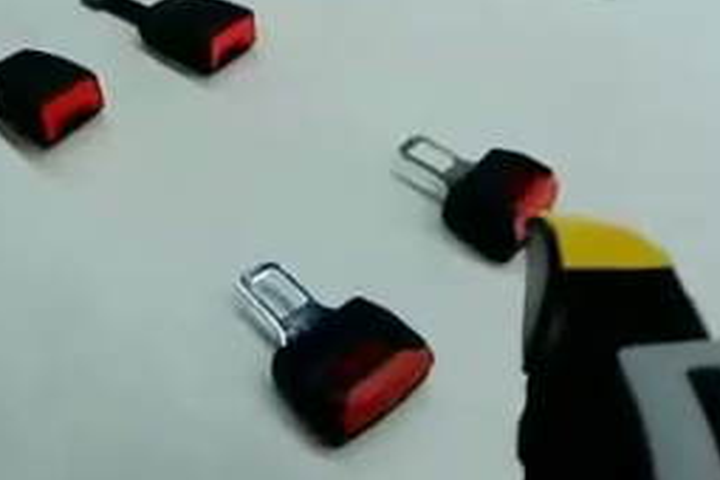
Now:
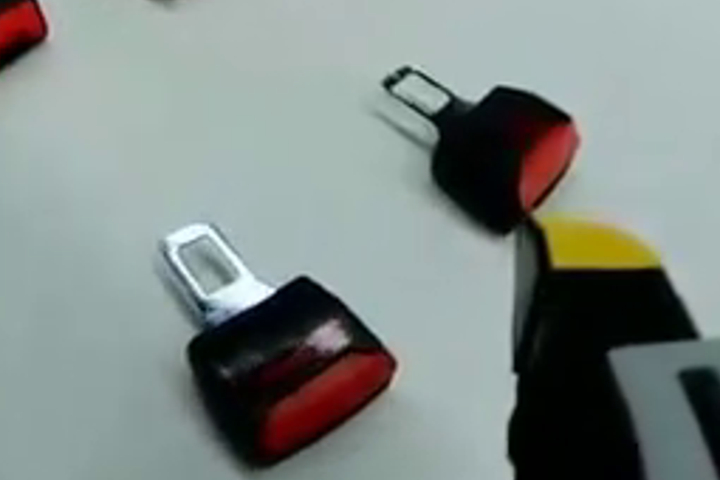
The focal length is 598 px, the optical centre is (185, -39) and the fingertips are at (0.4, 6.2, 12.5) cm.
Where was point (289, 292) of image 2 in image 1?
[348, 309]
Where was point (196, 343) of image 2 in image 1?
[278, 354]
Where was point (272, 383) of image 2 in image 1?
[345, 376]
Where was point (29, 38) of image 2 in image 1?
[89, 111]
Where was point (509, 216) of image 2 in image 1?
[509, 249]
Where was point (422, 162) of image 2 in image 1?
[434, 211]
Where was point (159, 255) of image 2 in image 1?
[235, 292]
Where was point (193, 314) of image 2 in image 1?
[268, 335]
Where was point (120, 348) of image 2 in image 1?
[199, 367]
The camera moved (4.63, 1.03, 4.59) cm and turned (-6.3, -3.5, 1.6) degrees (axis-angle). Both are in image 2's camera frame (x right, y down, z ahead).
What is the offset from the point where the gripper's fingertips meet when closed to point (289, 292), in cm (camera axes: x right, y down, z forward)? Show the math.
In image 1: (348, 309)
Lens distortion: too large to triangulate
Depth by eye ~ 15.6 cm
Right of the camera ~ 3.1 cm
Down from the camera ~ 9.8 cm
From the fingertips = (right, down, depth) - fingertips = (3.1, 9.8, 15.6) - (0.4, 6.2, 12.5) = (2.7, 3.6, 3.1) cm
Would the fingertips close on that exact spot? no
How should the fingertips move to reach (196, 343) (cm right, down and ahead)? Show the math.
In image 1: (278, 354)
Lens distortion: too large to triangulate
Depth by eye ~ 14.7 cm
Right of the camera ~ 0.3 cm
Down from the camera ~ 11.0 cm
From the fingertips = (right, down, depth) - fingertips = (0.3, 11.0, 14.7) - (0.4, 6.2, 12.5) = (-0.1, 4.8, 2.2) cm
Would the fingertips close on that exact spot? no
